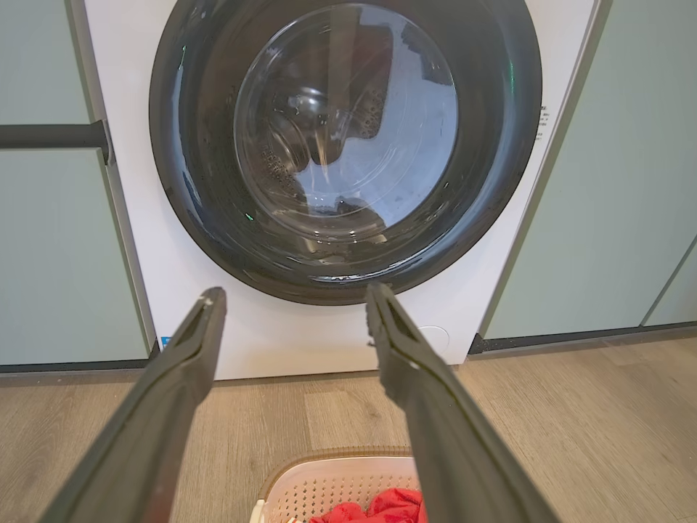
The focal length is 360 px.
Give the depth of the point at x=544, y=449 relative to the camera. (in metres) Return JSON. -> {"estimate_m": 0.670}
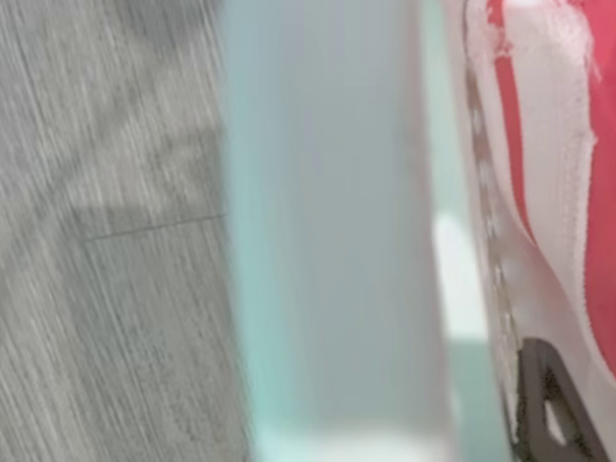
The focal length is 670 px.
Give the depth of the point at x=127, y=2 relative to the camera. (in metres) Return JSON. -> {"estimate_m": 0.209}
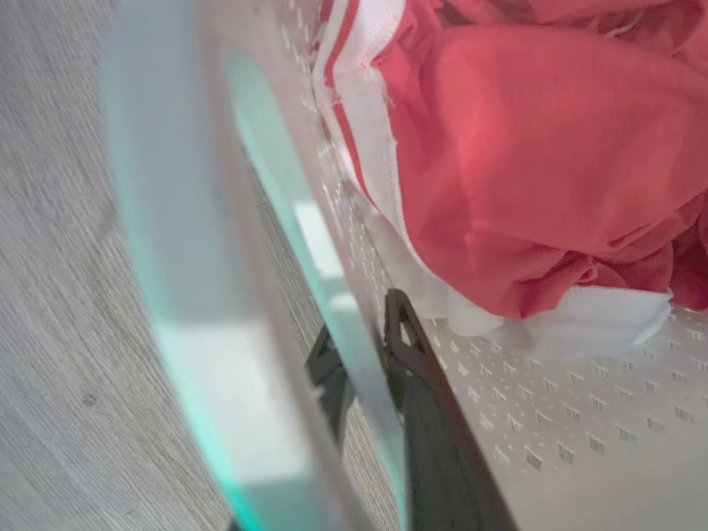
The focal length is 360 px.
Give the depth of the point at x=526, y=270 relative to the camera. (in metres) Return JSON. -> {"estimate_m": 0.129}
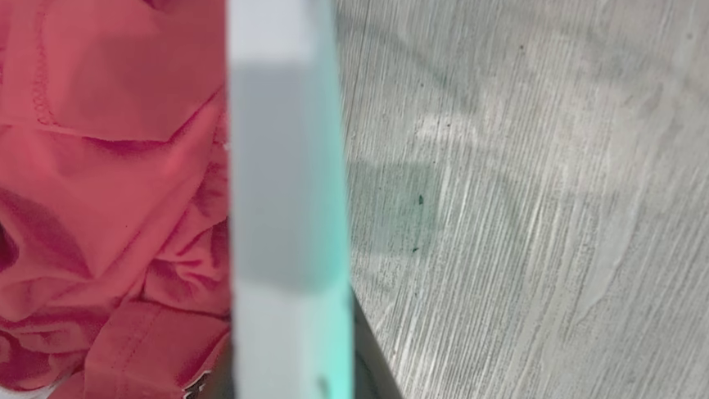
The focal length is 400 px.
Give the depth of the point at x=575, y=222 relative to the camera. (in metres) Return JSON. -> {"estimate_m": 0.193}
